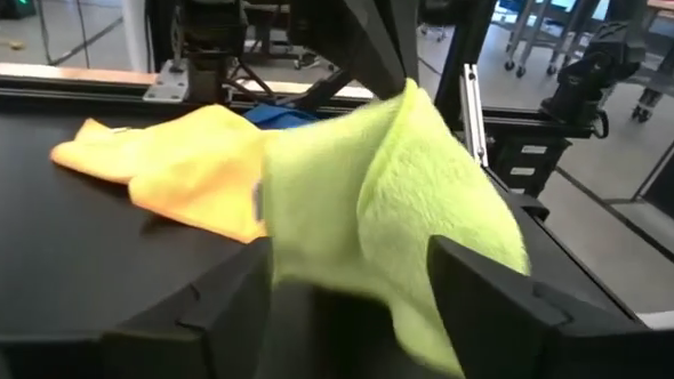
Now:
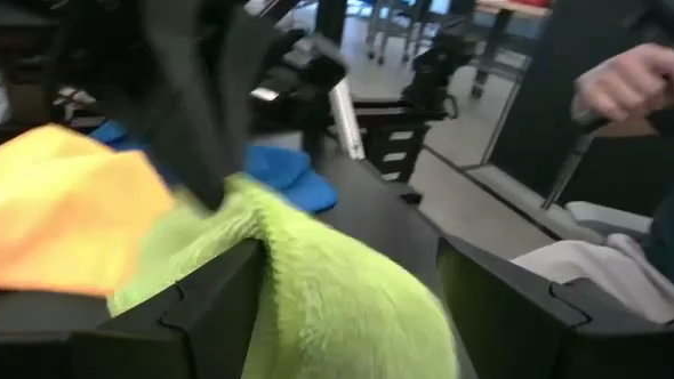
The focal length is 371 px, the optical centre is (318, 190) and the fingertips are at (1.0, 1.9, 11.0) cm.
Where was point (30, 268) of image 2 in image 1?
[197, 211]
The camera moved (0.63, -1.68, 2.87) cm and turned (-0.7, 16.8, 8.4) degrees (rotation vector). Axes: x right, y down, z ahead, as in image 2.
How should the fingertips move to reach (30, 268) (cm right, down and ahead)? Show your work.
In image 1: (197, 211)
Lens distortion: small, but the parallax is too slight for a reliable depth
Depth ≈ 25.0 cm
Right of the camera ≈ -19.7 cm
Down from the camera ≈ 5.3 cm
From the fingertips = (right, down, depth) − fingertips = (-19.7, 5.3, 25.0) − (1.0, 1.9, 11.0) = (-20.7, 3.4, 14.0) cm
Would the fingertips close on that exact spot? no
